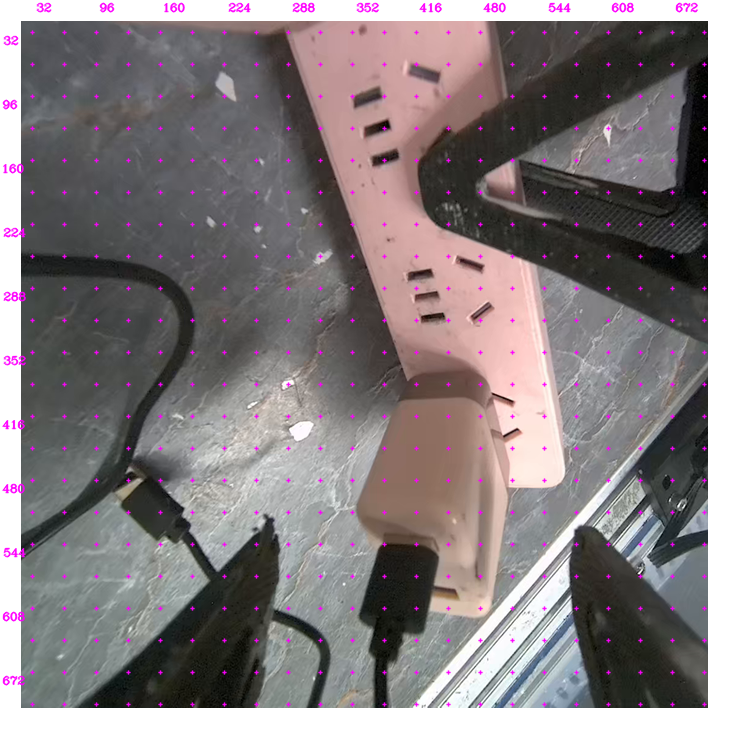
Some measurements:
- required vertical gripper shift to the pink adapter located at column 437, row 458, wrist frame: Up 0.015 meters.
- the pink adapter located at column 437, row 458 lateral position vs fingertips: Right 0.003 meters.
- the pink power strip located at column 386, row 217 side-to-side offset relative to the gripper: Left 0.010 meters.
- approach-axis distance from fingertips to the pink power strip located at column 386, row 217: 0.044 meters.
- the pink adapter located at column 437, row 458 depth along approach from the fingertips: 0.014 meters.
